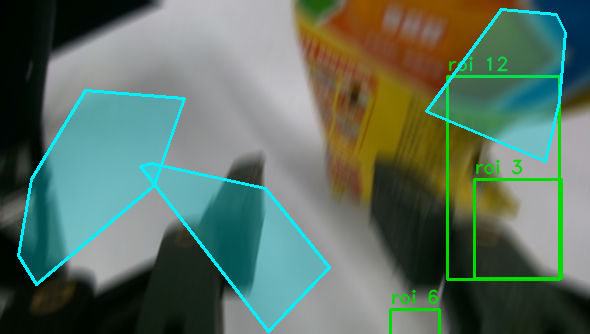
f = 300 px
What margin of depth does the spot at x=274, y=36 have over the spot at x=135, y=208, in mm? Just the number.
70

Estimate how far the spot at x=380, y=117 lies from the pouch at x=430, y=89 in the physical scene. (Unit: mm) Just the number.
25

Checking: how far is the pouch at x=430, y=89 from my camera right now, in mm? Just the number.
83

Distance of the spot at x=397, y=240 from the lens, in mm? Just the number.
82

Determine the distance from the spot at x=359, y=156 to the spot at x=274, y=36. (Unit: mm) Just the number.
190

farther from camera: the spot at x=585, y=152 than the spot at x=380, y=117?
yes

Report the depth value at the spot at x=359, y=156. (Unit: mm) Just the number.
125

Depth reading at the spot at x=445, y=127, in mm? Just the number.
87

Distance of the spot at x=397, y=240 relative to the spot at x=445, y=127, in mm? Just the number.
36

